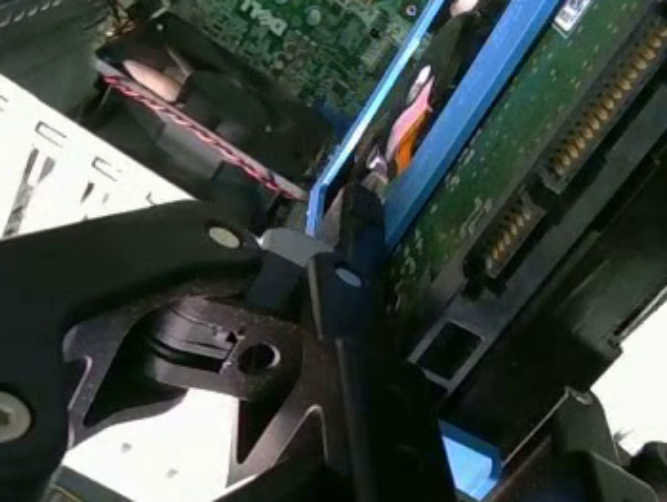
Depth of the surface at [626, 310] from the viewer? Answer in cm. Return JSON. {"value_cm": 11.9}
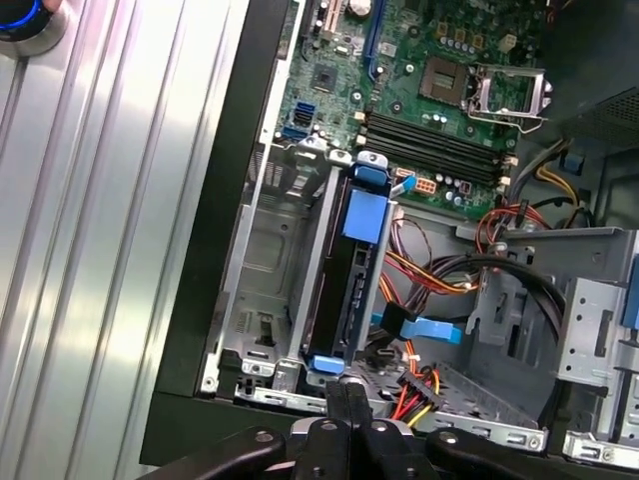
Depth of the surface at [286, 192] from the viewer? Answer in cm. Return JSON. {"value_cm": 35.2}
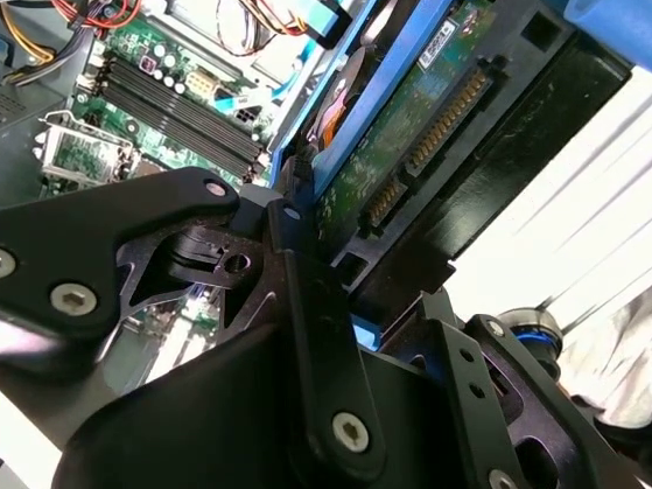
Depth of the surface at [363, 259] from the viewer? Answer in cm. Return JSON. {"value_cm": 12.0}
